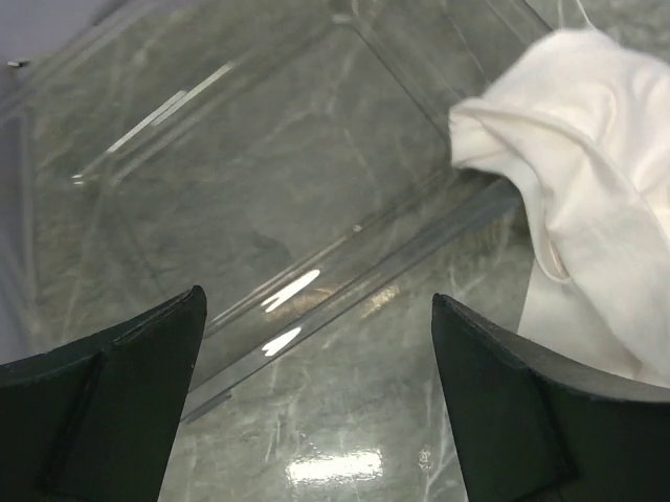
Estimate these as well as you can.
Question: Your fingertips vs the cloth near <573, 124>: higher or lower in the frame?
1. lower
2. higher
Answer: 1

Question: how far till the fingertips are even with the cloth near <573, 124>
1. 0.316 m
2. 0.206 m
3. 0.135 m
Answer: 3

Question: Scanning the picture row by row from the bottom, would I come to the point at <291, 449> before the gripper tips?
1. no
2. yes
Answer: 2

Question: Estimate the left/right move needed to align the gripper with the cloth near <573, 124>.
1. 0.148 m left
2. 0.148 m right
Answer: 2

